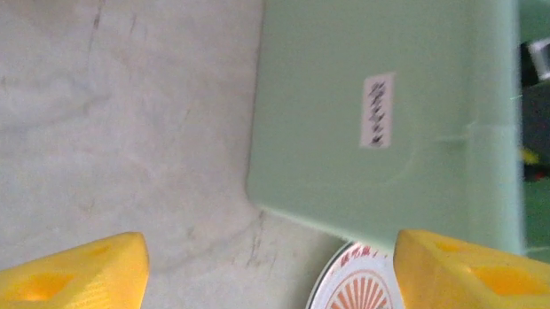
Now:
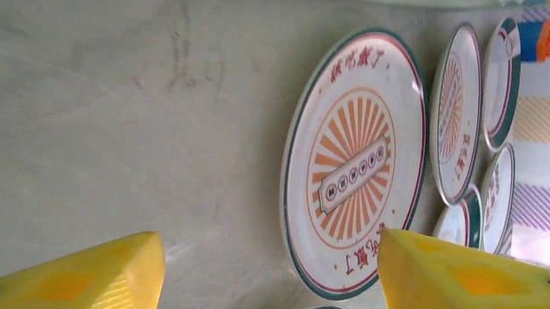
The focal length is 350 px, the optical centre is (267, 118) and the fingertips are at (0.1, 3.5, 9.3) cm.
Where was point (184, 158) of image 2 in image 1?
[247, 306]
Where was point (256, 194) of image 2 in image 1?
out of view
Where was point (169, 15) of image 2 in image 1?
[253, 227]
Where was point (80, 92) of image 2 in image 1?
[208, 266]
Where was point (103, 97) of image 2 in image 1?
[217, 269]
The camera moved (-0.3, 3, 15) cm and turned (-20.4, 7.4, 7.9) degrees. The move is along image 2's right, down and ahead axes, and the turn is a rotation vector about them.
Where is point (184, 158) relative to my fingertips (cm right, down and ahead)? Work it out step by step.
Match in image 1: (247, 306)
Lens distortion: small
With the camera's turn undone = (247, 306) rotated by (20.4, -7.4, -7.9) degrees = (221, 171)
Shift in x = 221 - 184 = 37 px
Pixels from centre = 221 - 267 = -46 px
Depth = (focal length · move right - pixels from centre · move ahead) / shift = (350 · (-0.3) - (-46) · 15) / 37 = (-105 - (-690)) / 37 = 585 / 37 = 15.8 cm
Right of the camera = (x - centre x) · depth / focal length = (184 - 267) · 15.8 / 350 = -3.7 cm
Down from the camera = (y - centre y) · depth / focal length = (158 - 118) · 15.8 / 350 = 1.8 cm
From the fingertips = (right, down, depth) - fingertips = (-3.7, 1.8, 15.8) - (0.1, 3.5, 9.3) = (-3.8, -1.7, 6.5) cm
If I closed now, would that point be between the fingertips? no
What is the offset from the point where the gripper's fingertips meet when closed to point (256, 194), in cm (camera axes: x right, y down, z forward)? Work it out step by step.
Match in image 1: out of view, so can't triangulate
Depth by eye ≈ 18.4 cm
Right of the camera = (x - centre x) · depth / focal length = (256 - 267) · 18.4 / 350 = -0.6 cm
Down from the camera = (y - centre y) · depth / focal length = (194 - 118) · 18.4 / 350 = 4.0 cm
From the fingertips = (right, down, depth) - fingertips = (-0.6, 4.0, 18.4) - (0.1, 3.5, 9.3) = (-0.7, 0.5, 9.1) cm
If I closed now, would that point be between the fingertips? no
